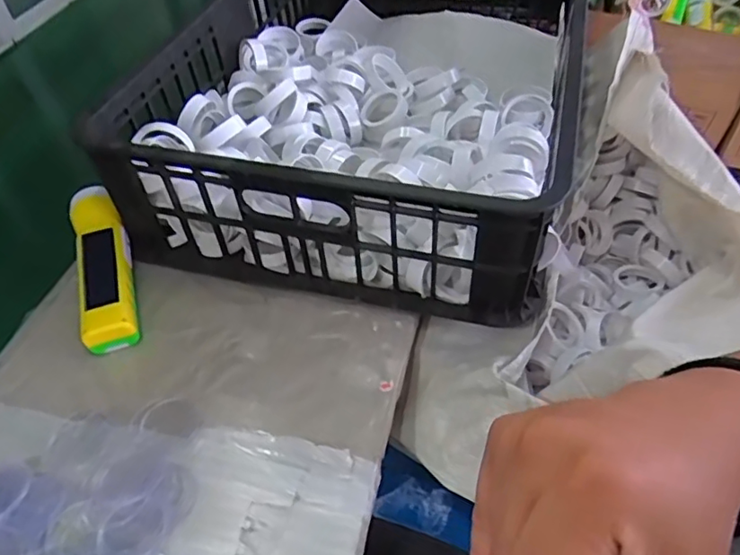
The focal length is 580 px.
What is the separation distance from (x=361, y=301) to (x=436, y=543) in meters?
0.240

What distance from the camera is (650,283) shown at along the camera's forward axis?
65.5 cm

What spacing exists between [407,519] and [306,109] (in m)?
0.794

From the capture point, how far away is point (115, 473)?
0.402 m

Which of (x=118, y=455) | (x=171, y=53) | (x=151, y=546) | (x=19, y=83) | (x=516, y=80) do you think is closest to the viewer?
(x=151, y=546)

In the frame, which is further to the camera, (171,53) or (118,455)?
(171,53)

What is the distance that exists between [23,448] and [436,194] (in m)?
0.347

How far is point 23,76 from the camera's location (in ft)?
3.018

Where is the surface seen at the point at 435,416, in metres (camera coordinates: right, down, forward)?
(0.052, 0.110, 0.459)

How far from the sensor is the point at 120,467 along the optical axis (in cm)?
40.5

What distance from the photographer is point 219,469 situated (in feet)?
1.322

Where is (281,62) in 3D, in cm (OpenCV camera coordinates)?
(-10.4, -25.3, 67.7)

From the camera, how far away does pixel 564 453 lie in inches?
7.16

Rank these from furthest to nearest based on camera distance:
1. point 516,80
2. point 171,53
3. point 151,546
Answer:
point 516,80 → point 171,53 → point 151,546

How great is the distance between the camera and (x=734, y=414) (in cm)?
23.8

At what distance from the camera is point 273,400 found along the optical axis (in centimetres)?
44.2

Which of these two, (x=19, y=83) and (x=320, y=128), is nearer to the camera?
(x=320, y=128)

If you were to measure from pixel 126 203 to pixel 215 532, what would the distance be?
292 millimetres

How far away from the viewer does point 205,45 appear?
0.615 m

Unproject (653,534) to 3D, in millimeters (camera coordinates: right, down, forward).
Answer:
(83, 76, 169)

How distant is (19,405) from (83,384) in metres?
0.048

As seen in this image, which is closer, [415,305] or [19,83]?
[415,305]

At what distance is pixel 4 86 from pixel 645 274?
962mm
